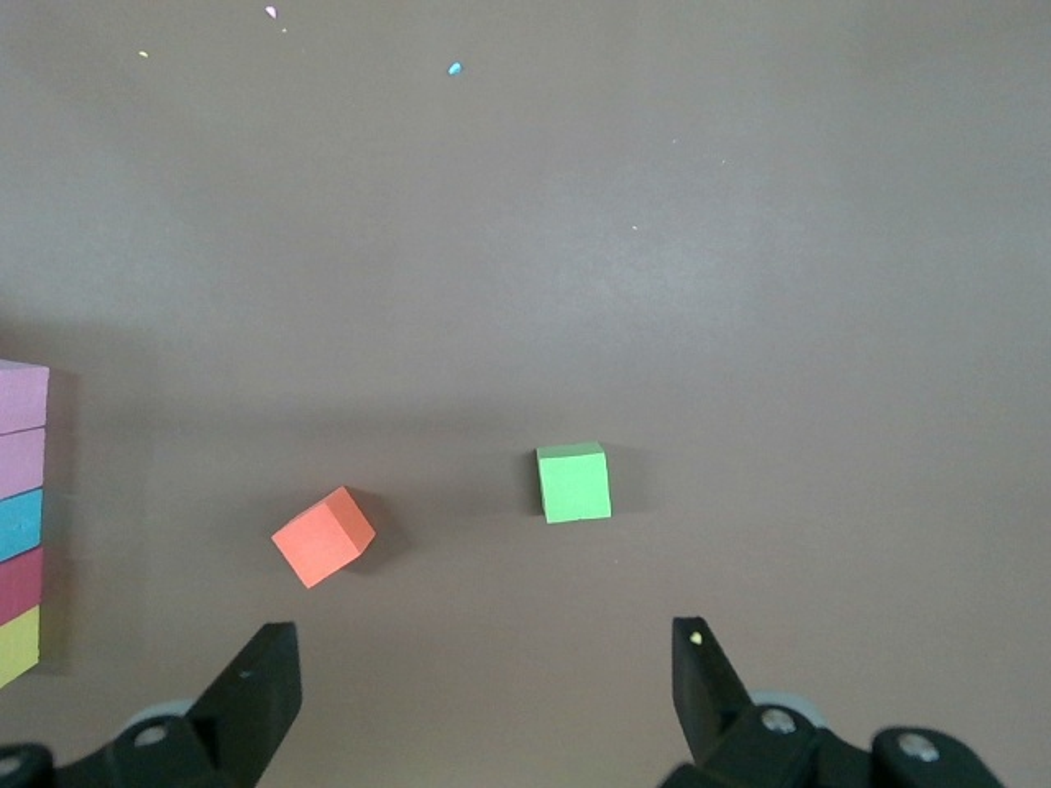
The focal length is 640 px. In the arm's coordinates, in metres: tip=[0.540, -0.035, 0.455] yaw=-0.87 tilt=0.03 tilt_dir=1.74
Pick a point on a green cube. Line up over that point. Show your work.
Green cube: pixel (573, 483)
Going straight down, the gripper lands at: (526, 411)
Error right in the picture ~ 0.043 m
Error up in the picture ~ -0.058 m
Picture right, in the arm's axes = (cos(yaw), sin(yaw)) = (cos(-0.87), sin(-0.87)) = (0.645, -0.764)
Picture up, in the arm's axes = (-sin(yaw), cos(yaw)) = (0.764, 0.645)
Move = error right * picture right + error up * picture up = 0.043 * (0.645, -0.764) + (-0.058) * (0.764, 0.645) = (-0.017, -0.070) m
Goal = tip + move = (0.540, -0.035) + (-0.017, -0.070) = (0.523, -0.105) m
Distance to move = sqrt((-0.017)**2 + (-0.070)**2) = 0.072 m
Lined up already (within 0.02 m)? 0.072 >= 0.02, so no
